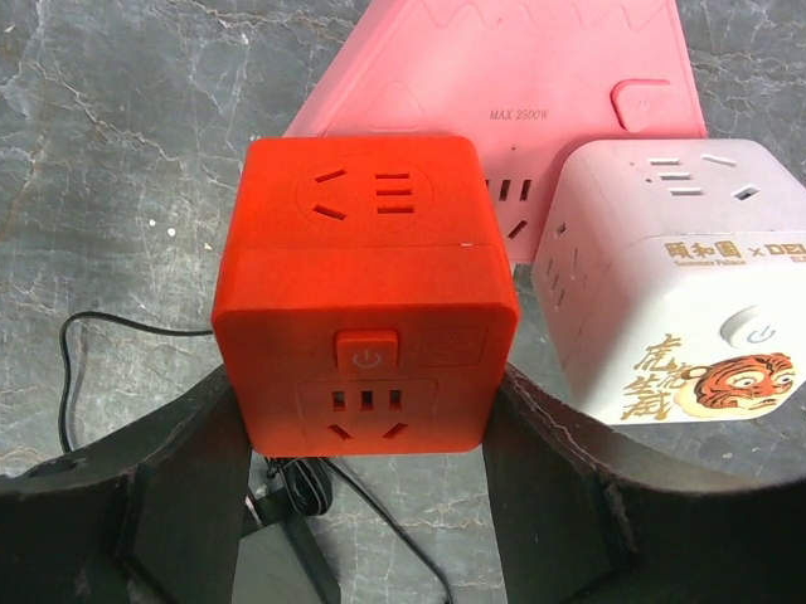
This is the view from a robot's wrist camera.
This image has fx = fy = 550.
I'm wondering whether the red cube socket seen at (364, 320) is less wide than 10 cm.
yes

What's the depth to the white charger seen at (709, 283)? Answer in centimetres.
approximately 11.0 cm

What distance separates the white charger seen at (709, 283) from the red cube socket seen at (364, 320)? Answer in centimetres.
approximately 7.1 cm

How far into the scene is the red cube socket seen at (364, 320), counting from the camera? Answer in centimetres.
approximately 10.3 cm

